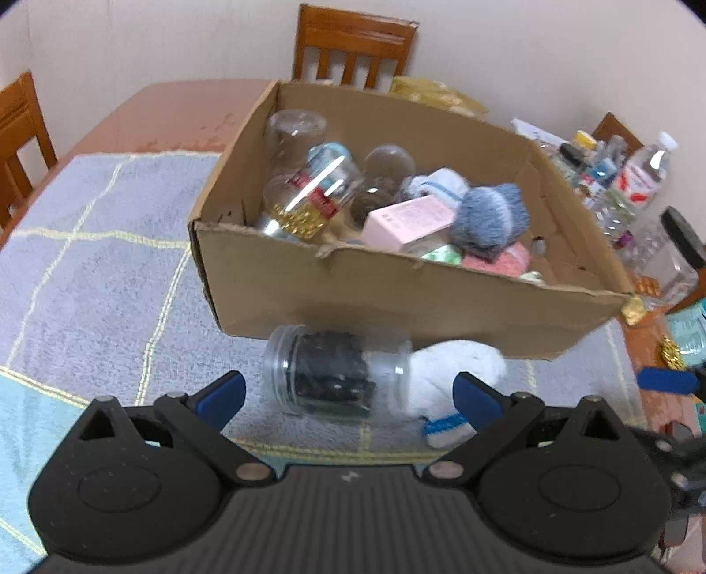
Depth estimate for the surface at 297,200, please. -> 9.1 inches
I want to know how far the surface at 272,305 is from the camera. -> 7.1 inches
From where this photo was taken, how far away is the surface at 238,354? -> 8.4 inches
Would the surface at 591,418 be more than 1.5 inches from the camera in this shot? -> Yes
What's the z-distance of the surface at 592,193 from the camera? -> 15.3 inches
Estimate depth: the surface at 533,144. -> 11.6 inches
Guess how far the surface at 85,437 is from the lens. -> 2.4 inches
